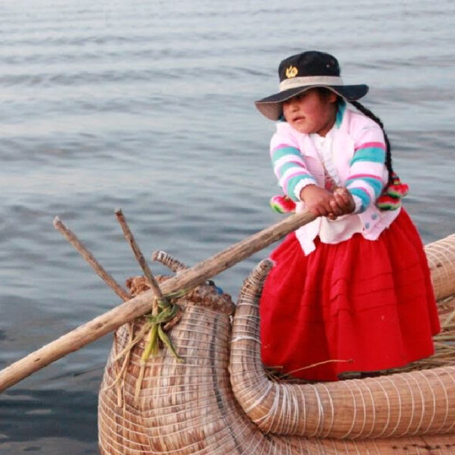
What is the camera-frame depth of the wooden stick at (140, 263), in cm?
318.8
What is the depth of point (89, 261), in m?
3.279
